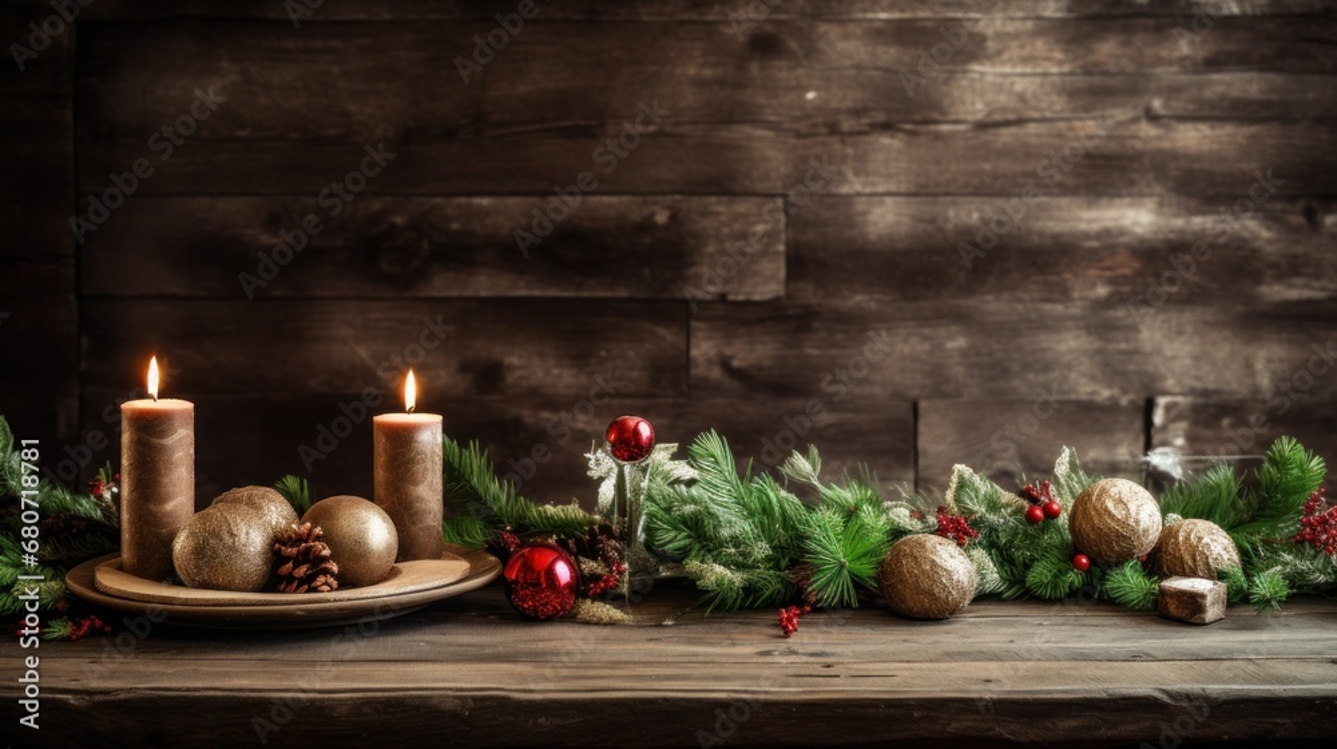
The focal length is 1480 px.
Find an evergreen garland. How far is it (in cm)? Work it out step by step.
Position in the image: (860, 524)
Edge pixels: (459, 518), (1334, 565)
Apparent size = √((1334 - 459)² + (565 - 518)²) = 876 px
Physical size ≈ 81.0 cm
Depth = focal length · physical size / apparent size = 1480 · 81.0 / 876 = 136.8 cm
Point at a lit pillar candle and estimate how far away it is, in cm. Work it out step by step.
Position in the image: (155, 480)
Edge pixels: (147, 577), (155, 357)
Apparent size = √((155 - 147)² + (577 - 357)²) = 220 px
Physical size ≈ 18.2 cm
Depth = focal length · physical size / apparent size = 1480 · 18.2 / 220 = 122.4 cm
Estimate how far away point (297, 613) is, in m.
1.16
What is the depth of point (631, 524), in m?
1.32
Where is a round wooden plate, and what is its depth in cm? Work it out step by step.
Position in the image: (294, 610)
Edge pixels: (70, 590), (499, 574)
Apparent size = √((499 - 70)² + (590 - 574)²) = 429 px
Physical size ≈ 34.3 cm
Depth = focal length · physical size / apparent size = 1480 · 34.3 / 429 = 118.3 cm
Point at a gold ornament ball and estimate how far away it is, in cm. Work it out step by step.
Position in the image: (225, 549)
Edge pixels: (171, 554), (273, 542)
Apparent size = √((273 - 171)² + (554 - 542)²) = 103 px
Physical size ≈ 8.2 cm
Depth = focal length · physical size / apparent size = 1480 · 8.2 / 103 = 117.8 cm
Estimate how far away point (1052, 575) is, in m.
1.35
